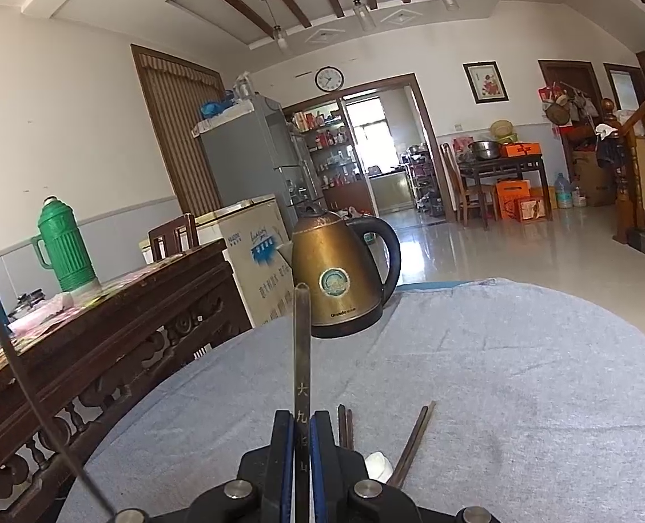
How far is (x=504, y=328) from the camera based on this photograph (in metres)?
0.469

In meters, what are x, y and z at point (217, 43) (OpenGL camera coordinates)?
(-0.997, 2.308, -3.012)

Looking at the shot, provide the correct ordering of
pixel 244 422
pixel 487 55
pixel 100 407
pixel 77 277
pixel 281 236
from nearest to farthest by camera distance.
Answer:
pixel 244 422 → pixel 100 407 → pixel 77 277 → pixel 281 236 → pixel 487 55

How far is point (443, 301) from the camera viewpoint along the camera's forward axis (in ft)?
2.028

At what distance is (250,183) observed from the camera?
2857mm

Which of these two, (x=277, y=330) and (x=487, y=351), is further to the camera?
(x=277, y=330)

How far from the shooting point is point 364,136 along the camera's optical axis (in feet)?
14.262

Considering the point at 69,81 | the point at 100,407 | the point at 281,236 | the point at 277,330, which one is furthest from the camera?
the point at 281,236

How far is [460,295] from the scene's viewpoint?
61.6 cm

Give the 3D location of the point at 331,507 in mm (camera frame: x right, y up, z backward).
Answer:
(3, -54, -64)

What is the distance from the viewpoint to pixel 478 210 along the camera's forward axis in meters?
3.873

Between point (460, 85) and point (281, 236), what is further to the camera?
point (460, 85)

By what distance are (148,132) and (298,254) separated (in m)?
2.226

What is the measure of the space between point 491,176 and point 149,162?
11.144ft

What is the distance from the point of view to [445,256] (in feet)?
9.329

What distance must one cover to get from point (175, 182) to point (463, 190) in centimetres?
306.9

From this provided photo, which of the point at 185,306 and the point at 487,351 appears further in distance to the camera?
the point at 185,306

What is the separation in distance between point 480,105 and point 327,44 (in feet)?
6.469

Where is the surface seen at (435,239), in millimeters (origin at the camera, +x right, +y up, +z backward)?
(1145, 251, -3467)

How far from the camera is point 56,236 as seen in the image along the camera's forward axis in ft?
2.665

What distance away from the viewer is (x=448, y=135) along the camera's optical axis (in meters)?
3.927

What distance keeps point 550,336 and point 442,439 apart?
0.238 meters

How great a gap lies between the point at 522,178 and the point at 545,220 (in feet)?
1.870
